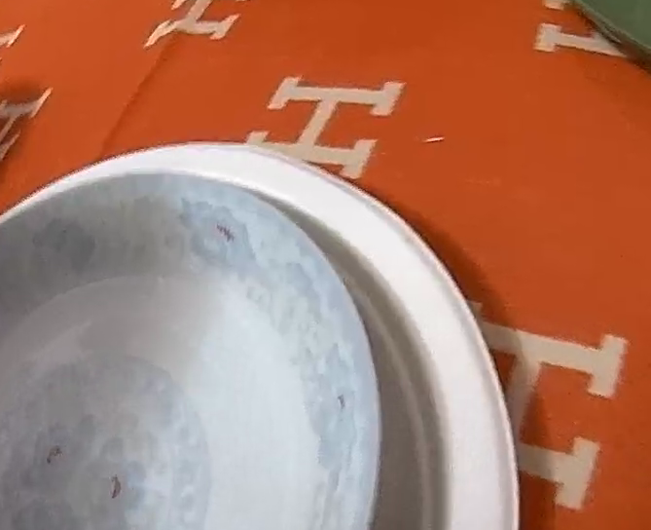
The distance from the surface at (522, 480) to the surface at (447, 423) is 26 mm.
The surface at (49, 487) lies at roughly 142 mm from the camera.
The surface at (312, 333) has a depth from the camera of 131 mm.
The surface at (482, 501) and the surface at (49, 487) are 114 mm apart.
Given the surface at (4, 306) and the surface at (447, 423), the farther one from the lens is the surface at (4, 306).
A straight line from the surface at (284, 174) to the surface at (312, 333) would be 55 mm long.
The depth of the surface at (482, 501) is 110 mm.
